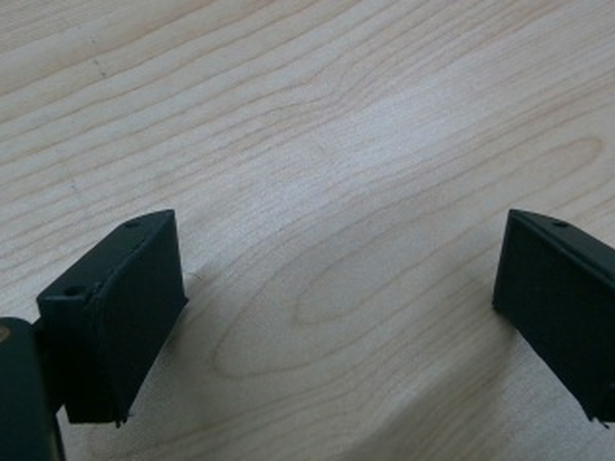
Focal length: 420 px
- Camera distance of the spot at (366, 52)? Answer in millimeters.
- Roughly 139 millimeters from the viewpoint.
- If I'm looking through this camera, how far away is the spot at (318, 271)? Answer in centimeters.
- Somewhere near 10.6 centimeters.
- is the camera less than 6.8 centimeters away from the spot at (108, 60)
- no
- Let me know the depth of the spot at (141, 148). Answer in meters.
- Depth: 0.122 meters.
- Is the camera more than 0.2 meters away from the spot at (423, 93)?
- no
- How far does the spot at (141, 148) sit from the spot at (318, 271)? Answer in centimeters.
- My estimate is 6.4 centimeters.
